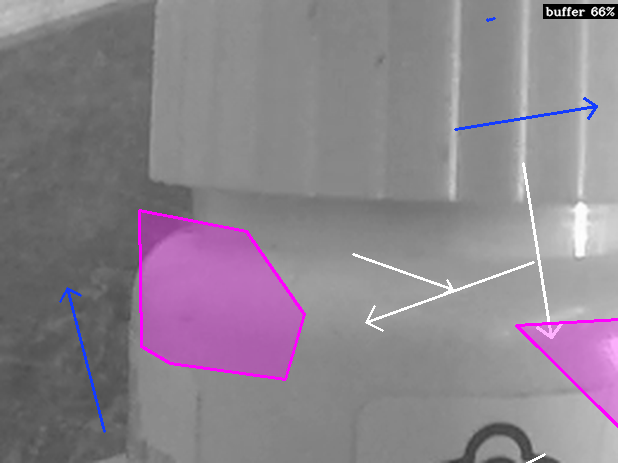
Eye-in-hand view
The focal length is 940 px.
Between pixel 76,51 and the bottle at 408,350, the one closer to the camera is the bottle at 408,350.
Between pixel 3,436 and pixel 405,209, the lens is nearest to pixel 405,209.
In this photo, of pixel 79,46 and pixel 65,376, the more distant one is pixel 79,46.
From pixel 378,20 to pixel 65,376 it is 15 inches.
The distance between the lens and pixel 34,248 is 19 inches.
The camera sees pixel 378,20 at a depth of 2 inches.
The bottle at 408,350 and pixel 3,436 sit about 14 inches from each other.
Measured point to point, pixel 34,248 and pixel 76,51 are 9 inches apart.
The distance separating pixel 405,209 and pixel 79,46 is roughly 25 inches.
